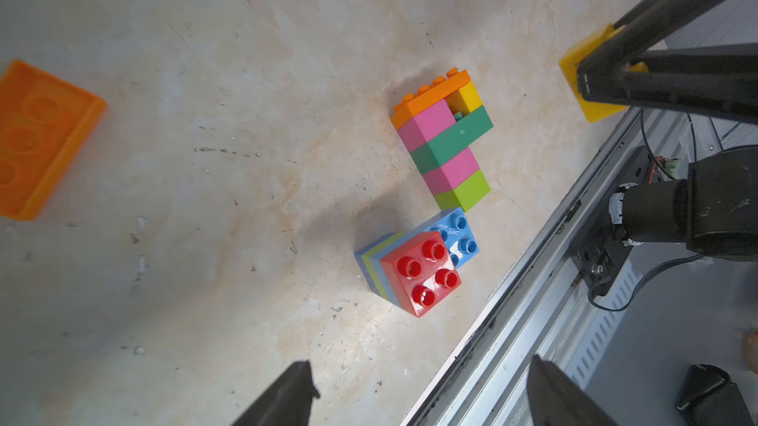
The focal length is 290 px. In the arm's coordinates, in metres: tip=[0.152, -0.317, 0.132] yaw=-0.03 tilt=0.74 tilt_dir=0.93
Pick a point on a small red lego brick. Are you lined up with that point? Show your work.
Small red lego brick: pixel (419, 269)
Spot straight below the gripper: (334, 303)
Offset right in the image ≈ 0.024 m
Offset up in the image ≈ 0.027 m
Image right, in the arm's axes = (cos(yaw), sin(yaw)) = (cos(-0.03), sin(-0.03)) = (1.000, -0.030)
Image up, in the arm's axes = (-sin(yaw), cos(yaw)) = (0.030, 1.000)
Move = offset right × image right + offset up × image up = 0.024 × (1.000, -0.030) + 0.027 × (0.030, 1.000) = (0.025, 0.026) m
Target = tip + move = (0.152, -0.317) + (0.025, 0.026) = (0.177, -0.291) m
Distance to move = √(0.025² + 0.026²) = 0.036 m
Lined up (within 0.02 m)? 0.036 ≥ 0.02, so no
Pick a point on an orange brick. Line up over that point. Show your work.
Orange brick: pixel (434, 92)
Spot straight below the gripper: (334, 303)
Offset right in the image ≈ 0.059 m
Offset up in the image ≈ 0.141 m
Image right, in the arm's axes = (cos(yaw), sin(yaw)) = (cos(-0.03), sin(-0.03)) = (1.000, -0.030)
Image up, in the arm's axes = (-sin(yaw), cos(yaw)) = (0.030, 1.000)
Move = offset right × image right + offset up × image up = 0.059 × (1.000, -0.030) + 0.141 × (0.030, 1.000) = (0.063, 0.139) m
Target = tip + move = (0.152, -0.317) + (0.063, 0.139) = (0.215, -0.178) m
Distance to move = √(0.063² + 0.139²) = 0.153 m
Lined up already (within 0.02 m)? 0.153 ≥ 0.02, so no
